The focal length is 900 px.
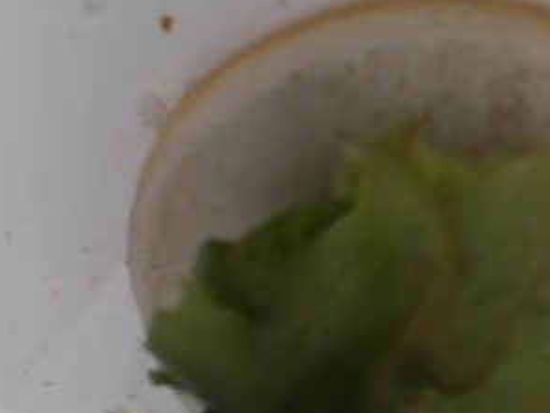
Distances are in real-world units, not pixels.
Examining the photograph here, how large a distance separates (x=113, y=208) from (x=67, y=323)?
0.098ft

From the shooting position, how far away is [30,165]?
16.2cm

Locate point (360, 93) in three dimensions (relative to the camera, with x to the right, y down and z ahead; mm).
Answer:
(12, -16, 127)

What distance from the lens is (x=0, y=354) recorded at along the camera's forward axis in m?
0.19

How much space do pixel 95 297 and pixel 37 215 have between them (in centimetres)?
1.9

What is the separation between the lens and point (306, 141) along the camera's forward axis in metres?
0.13

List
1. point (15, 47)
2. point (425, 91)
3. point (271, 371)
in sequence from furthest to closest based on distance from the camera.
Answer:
point (15, 47), point (425, 91), point (271, 371)

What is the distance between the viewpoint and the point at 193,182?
0.459ft

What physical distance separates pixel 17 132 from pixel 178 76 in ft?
0.11

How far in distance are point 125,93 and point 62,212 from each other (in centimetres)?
2.8

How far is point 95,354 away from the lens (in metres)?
0.18

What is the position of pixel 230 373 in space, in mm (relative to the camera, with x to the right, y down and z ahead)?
(-5, 18, 97)

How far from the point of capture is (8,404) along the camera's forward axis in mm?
194

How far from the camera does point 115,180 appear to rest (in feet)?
0.52

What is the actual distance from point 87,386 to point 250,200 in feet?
0.23

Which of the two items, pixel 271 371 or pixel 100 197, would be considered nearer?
pixel 271 371

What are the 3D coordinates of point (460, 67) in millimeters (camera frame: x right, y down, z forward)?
(25, -19, 122)

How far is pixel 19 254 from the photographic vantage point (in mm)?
173

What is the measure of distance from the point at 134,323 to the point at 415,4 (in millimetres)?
85

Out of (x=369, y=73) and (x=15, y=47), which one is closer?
(x=369, y=73)

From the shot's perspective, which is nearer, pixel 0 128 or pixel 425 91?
pixel 425 91

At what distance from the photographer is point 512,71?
0.395ft

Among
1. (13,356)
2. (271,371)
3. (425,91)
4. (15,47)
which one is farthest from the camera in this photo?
(13,356)
